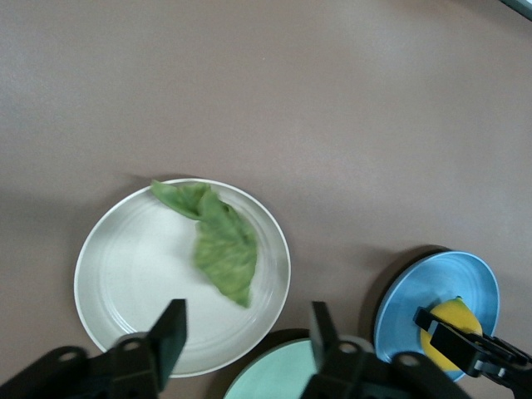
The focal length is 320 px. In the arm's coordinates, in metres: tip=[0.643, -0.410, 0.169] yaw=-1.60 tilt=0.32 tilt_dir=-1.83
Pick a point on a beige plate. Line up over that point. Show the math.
Beige plate: at (125, 283)
Spot straight below the gripper: (209, 247)
Offset right in the image ≈ -0.077 m
Offset up in the image ≈ -0.032 m
Image right, in the arm's axes = (cos(yaw), sin(yaw)) = (cos(-1.60), sin(-1.60)) = (-0.029, -1.000)
Image up, in the arm's axes = (-sin(yaw), cos(yaw)) = (1.000, -0.029)
Move = offset right × image right + offset up × image up = -0.077 × (-0.029, -1.000) + (-0.032) × (1.000, -0.029) = (-0.030, 0.078) m
Target = tip + move = (0.643, -0.410) + (-0.030, 0.078) = (0.613, -0.332) m
Distance to move = √((-0.030)² + 0.078²) = 0.084 m
Lined up before moving (within 0.02 m)? 0.084 ≥ 0.02, so no
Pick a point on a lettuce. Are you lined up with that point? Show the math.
Lettuce: at (220, 245)
Spot straight below the gripper: (209, 247)
Offset right in the image ≈ 0.010 m
Offset up in the image ≈ 0.001 m
Image right, in the arm's axes = (cos(yaw), sin(yaw)) = (cos(-1.60), sin(-1.60)) = (-0.029, -1.000)
Image up, in the arm's axes = (-sin(yaw), cos(yaw)) = (1.000, -0.029)
Move = offset right × image right + offset up × image up = 0.010 × (-0.029, -1.000) + 0.001 × (1.000, -0.029) = (0.001, -0.010) m
Target = tip + move = (0.643, -0.410) + (0.001, -0.010) = (0.644, -0.420) m
Distance to move = √(0.001² + (-0.010)²) = 0.010 m
Lined up (within 0.02 m)? 0.010 < 0.02, so yes
